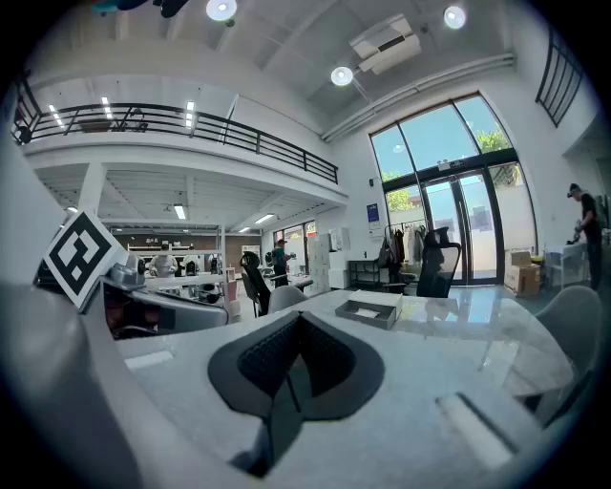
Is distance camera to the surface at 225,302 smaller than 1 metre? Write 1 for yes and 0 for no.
0
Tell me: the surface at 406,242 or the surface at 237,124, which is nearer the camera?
surface at 237,124
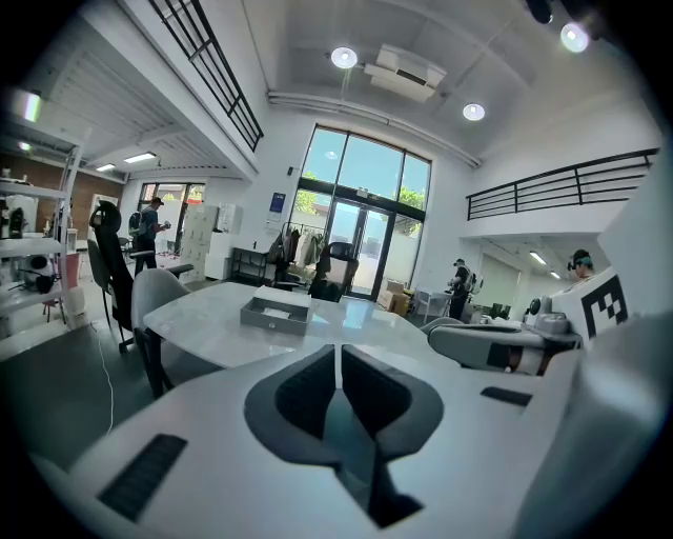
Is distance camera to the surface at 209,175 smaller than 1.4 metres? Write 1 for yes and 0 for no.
0
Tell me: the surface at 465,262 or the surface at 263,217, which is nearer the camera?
surface at 263,217
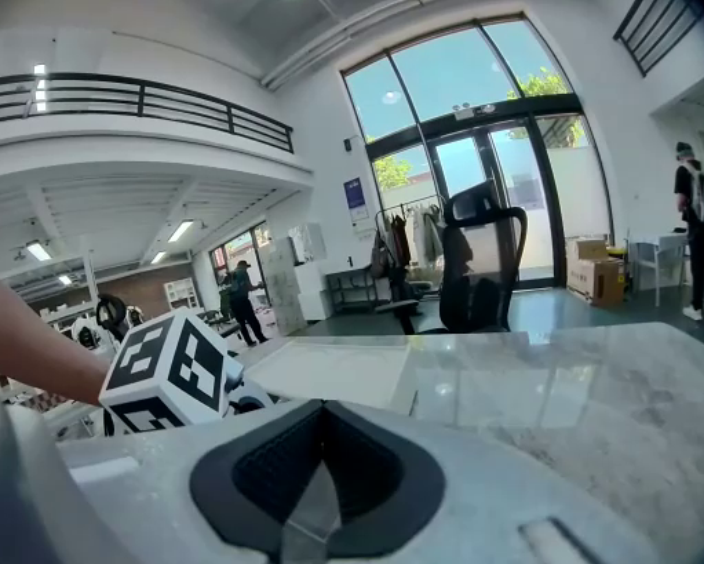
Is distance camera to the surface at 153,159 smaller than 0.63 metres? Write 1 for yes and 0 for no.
0
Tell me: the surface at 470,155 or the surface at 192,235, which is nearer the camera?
surface at 470,155
